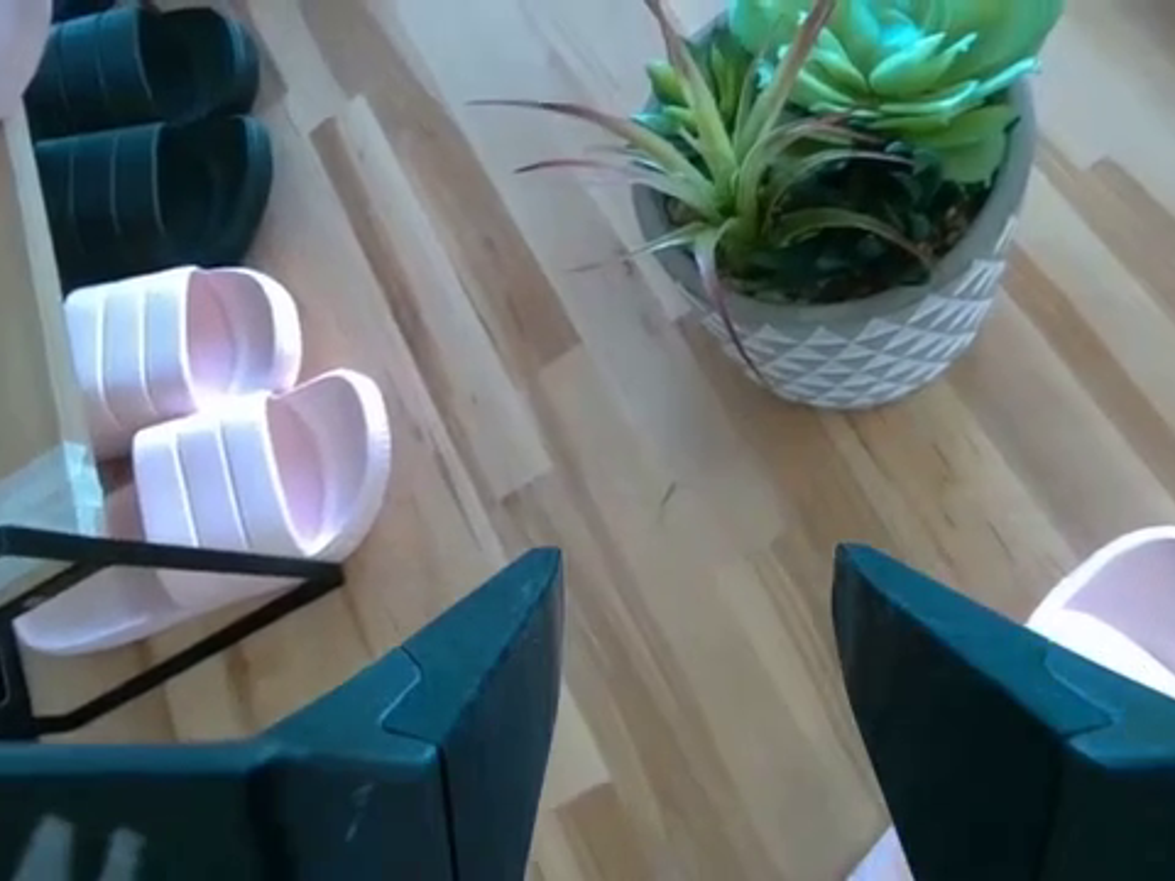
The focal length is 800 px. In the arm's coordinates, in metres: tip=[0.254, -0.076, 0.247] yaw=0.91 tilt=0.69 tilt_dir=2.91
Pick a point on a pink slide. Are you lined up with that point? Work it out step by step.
Pink slide: at (1168, 608)
Spot straight below the gripper: (846, 626)
Gap right in the image: about 0.120 m
Gap up in the image: about 0.006 m
Image right, in the arm's axes = (cos(yaw), sin(yaw)) = (cos(0.91), sin(0.91)) = (0.614, 0.790)
Image up, in the arm's axes = (-sin(yaw), cos(yaw)) = (-0.790, 0.614)
Move = gap right * image right + gap up * image up = 0.120 * (0.614, 0.790) + 0.006 * (-0.790, 0.614) = (0.069, 0.098) m
Goal = tip + move = (0.254, -0.076) + (0.069, 0.098) = (0.323, 0.022) m
Distance to move = sqrt(0.069^2 + 0.098^2) = 0.120 m
Lined up (within 0.02 m)? 0.120 >= 0.02, so no
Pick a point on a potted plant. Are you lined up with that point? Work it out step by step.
Potted plant: at (826, 150)
Spot straight below the gripper: (846, 626)
Gap right in the image: about 0.014 m (measured parallel to the ground, though from here the point appears left of the landing spot)
Gap up in the image: about 0.125 m
Image right, in the arm's axes = (cos(yaw), sin(yaw)) = (cos(0.91), sin(0.91)) = (0.614, 0.790)
Image up, in the arm's axes = (-sin(yaw), cos(yaw)) = (-0.790, 0.614)
Move = gap right * image right + gap up * image up = 0.014 * (0.614, 0.790) + 0.125 * (-0.790, 0.614) = (-0.090, 0.088) m
Goal = tip + move = (0.254, -0.076) + (-0.090, 0.088) = (0.164, 0.012) m
Distance to move = sqrt((-0.090)^2 + 0.088^2) = 0.126 m
Lined up (within 0.02 m)? 0.126 >= 0.02, so no
